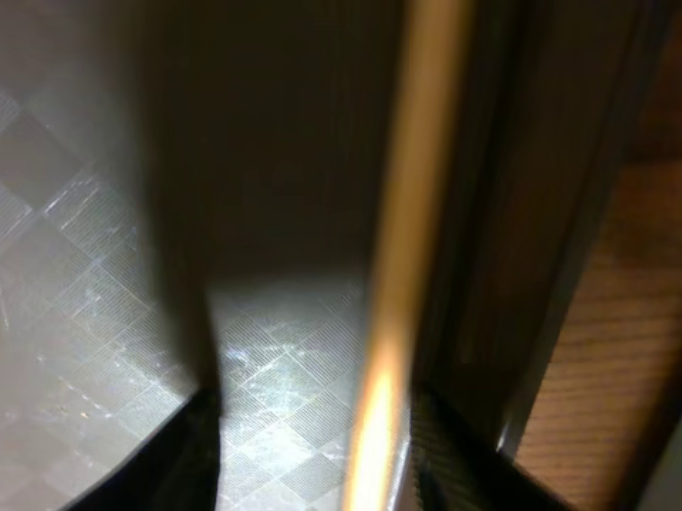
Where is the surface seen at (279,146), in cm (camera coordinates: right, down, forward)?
(-1.0, -1.7, 7.3)

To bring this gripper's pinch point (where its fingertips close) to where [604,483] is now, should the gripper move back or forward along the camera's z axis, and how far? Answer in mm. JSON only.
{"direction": "forward", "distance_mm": 23}

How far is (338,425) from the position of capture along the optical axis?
99 mm

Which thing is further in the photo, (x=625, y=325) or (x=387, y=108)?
(x=625, y=325)

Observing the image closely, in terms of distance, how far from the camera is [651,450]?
11.5 cm

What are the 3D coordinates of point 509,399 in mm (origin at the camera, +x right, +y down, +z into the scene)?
(37, 32, 103)

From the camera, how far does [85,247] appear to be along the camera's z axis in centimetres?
7.7

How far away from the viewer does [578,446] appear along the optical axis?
0.369ft

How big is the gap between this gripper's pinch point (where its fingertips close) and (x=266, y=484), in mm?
22

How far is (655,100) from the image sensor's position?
3.13 inches

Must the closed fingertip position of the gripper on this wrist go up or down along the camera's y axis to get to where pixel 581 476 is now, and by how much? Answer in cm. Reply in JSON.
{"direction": "down", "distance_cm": 2.0}

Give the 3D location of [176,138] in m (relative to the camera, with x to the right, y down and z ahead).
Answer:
(-0.026, -0.018, 0.071)

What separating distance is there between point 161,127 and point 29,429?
6.9 centimetres

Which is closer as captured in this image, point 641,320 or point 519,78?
point 519,78

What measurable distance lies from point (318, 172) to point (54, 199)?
0.044m

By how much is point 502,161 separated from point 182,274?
59 mm

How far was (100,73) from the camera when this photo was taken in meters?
0.067

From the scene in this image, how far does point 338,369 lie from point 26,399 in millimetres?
62

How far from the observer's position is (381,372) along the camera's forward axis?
0.095 m

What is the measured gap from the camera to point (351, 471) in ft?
0.344

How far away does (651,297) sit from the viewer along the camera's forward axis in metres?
0.097

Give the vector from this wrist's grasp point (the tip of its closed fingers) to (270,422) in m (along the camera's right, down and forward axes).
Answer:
(-0.009, 0.001, 0.001)

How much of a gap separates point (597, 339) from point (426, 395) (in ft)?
0.136

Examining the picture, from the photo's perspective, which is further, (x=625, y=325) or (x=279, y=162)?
(x=625, y=325)

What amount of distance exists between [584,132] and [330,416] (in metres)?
0.073
